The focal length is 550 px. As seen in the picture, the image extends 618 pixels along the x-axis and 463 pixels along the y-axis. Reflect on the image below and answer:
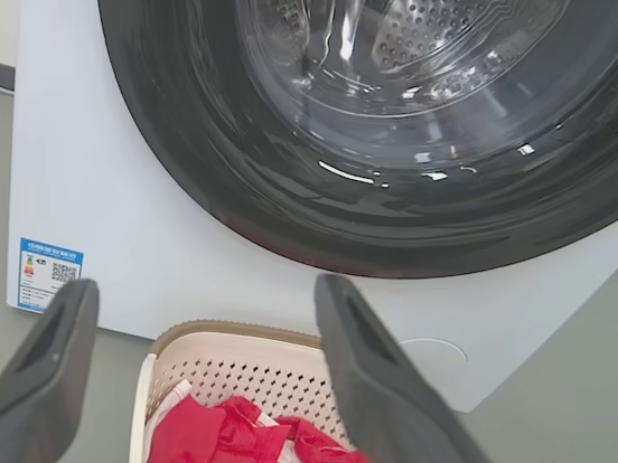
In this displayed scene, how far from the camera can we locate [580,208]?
553mm

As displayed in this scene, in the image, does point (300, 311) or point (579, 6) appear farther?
point (300, 311)

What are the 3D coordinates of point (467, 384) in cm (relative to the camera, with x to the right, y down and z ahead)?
(20.5, 20.0, 75.0)

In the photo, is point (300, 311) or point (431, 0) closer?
point (431, 0)

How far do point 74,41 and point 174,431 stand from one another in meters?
0.390

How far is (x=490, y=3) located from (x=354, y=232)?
0.226 metres

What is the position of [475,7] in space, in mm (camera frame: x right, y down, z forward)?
(140, -191, 498)

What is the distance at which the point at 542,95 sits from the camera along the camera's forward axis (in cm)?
53.6

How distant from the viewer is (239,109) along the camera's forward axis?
1.573 feet

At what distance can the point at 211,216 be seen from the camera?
0.552 metres

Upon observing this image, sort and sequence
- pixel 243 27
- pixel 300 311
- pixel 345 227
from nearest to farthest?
pixel 243 27
pixel 345 227
pixel 300 311

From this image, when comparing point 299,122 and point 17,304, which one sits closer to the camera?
point 299,122

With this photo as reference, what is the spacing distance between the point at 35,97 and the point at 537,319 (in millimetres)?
593

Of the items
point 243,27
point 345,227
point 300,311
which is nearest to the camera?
point 243,27

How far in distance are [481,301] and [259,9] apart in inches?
15.83

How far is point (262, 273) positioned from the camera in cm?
60.4

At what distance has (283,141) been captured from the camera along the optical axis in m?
0.503

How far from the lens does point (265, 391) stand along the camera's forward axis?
2.066ft

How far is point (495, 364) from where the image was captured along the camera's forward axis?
2.380 feet

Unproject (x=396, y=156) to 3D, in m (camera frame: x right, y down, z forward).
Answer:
(0.082, -0.072, 0.543)

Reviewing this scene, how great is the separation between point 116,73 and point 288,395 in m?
0.402

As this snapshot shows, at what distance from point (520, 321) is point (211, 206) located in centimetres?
39.6

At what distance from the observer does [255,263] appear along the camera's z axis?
23.41 inches
